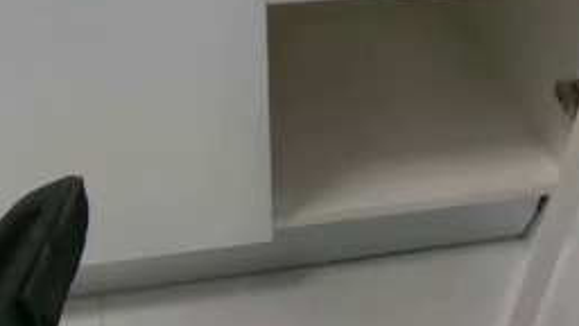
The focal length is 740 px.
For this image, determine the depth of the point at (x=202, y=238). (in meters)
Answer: About 0.831 m.
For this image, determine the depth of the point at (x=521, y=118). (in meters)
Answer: About 0.986 m.
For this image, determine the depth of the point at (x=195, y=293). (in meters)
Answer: About 0.919 m.
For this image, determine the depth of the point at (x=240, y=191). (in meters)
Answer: About 0.801 m.
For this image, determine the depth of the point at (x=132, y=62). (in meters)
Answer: About 0.685 m.
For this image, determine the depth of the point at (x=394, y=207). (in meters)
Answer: About 0.884 m.
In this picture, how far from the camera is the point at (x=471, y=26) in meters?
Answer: About 1.132 m.
